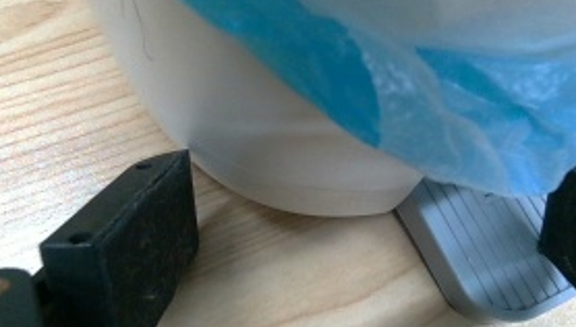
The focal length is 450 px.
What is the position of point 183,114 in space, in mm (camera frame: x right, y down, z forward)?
(-21, -10, 93)

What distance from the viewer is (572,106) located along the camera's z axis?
57 mm

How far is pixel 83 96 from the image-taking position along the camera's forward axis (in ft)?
0.411

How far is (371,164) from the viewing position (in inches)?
3.36

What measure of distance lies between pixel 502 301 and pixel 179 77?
0.273ft

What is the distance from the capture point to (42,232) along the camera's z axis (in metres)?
0.107

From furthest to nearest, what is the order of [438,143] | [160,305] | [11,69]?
[11,69] → [160,305] → [438,143]

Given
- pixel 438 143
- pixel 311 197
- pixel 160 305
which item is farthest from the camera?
pixel 311 197

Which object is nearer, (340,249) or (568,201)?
(568,201)

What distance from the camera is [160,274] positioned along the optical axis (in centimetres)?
7.9

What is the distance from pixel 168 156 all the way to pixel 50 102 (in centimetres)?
5.5

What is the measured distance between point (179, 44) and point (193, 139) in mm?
21

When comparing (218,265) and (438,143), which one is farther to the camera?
(218,265)

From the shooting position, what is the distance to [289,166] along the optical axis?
90 mm

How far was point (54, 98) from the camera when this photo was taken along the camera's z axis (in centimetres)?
12.4

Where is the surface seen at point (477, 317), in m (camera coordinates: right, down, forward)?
(0.044, 0.035, 0.100)

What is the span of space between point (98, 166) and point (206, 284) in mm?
41

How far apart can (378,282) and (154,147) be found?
6.6 cm

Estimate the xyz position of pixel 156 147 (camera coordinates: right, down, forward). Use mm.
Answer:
(-34, -4, 119)

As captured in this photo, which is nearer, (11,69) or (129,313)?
(129,313)

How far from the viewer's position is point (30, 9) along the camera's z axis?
0.139 meters

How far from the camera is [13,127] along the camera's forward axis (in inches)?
4.69

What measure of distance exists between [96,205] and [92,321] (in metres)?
0.017
